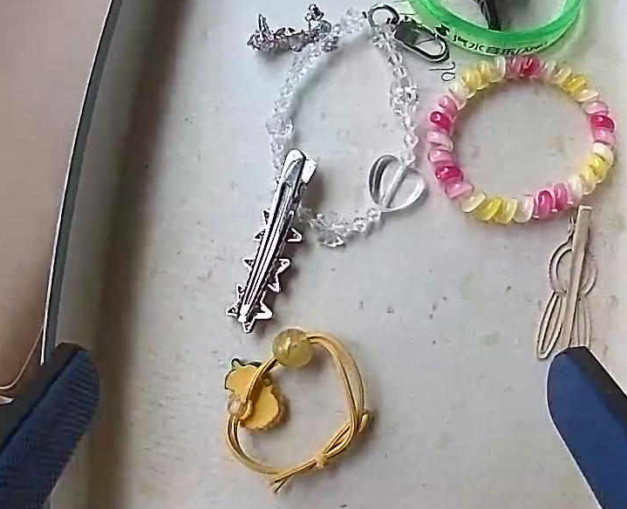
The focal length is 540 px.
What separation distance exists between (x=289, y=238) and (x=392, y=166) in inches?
1.74

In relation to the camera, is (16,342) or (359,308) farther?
(16,342)

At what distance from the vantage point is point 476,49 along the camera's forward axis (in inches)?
7.24

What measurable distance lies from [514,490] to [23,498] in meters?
0.17

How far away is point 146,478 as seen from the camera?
191mm

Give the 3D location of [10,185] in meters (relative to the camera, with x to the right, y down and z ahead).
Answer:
(-0.217, -0.044, 0.341)

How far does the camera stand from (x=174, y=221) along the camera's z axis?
0.20m

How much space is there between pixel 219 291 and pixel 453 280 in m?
0.08

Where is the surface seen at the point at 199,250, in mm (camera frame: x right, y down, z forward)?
(-42, -1, 194)

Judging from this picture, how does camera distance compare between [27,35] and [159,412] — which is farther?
[27,35]

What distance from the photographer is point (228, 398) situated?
0.620 ft

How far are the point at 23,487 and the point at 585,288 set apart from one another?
18.1 centimetres

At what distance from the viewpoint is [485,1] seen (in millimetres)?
174

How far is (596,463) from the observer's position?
0.08 m

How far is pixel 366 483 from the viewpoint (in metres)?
0.18

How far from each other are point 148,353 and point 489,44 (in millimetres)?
170

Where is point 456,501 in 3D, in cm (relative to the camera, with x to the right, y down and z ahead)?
(5.1, 9.2, 17.8)

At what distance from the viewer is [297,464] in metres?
0.18

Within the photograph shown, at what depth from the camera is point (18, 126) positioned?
344mm

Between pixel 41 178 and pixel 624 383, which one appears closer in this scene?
pixel 624 383
